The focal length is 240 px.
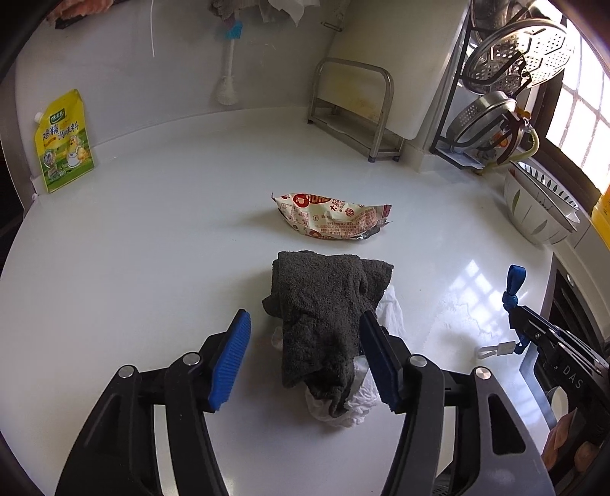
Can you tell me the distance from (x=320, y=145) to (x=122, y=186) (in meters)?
0.342

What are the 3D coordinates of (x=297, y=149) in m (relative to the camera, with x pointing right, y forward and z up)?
(-0.014, 0.367, 0.179)

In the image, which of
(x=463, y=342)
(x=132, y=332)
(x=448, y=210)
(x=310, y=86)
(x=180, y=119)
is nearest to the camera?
(x=132, y=332)

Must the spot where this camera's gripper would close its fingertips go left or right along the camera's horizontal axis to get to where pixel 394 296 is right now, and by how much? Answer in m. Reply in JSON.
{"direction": "right", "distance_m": 0.071}

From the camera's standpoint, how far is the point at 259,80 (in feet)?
1.207

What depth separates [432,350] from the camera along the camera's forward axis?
15.8 cm

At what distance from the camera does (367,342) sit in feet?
0.314

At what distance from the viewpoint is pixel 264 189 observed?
272 mm

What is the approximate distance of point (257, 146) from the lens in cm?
36.1

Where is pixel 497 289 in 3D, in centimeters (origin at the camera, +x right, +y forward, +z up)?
(23.6, 21.3, -4.1)

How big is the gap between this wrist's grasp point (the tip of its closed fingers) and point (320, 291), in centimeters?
1.8

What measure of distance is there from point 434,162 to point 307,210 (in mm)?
337

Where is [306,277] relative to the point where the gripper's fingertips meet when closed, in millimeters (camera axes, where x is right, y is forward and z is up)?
(1, 14, 21)

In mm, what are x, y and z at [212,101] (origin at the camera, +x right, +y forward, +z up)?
(-180, 358, 301)

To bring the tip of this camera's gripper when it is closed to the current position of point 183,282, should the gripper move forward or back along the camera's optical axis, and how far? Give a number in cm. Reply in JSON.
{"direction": "forward", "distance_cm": 4.0}

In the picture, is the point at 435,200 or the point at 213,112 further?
the point at 213,112

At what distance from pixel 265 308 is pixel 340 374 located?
72 millimetres

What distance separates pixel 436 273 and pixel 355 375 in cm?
15.5

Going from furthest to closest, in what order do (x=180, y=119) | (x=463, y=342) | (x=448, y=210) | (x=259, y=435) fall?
(x=180, y=119) → (x=448, y=210) → (x=463, y=342) → (x=259, y=435)

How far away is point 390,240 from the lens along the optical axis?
0.240m

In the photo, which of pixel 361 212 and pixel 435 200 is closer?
pixel 361 212

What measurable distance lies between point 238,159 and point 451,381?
0.354 m

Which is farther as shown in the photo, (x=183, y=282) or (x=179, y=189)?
(x=179, y=189)

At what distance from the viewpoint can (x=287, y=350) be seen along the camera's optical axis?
118 millimetres

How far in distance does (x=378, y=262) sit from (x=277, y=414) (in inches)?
4.92

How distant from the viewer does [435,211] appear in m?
0.300

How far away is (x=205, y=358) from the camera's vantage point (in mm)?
75
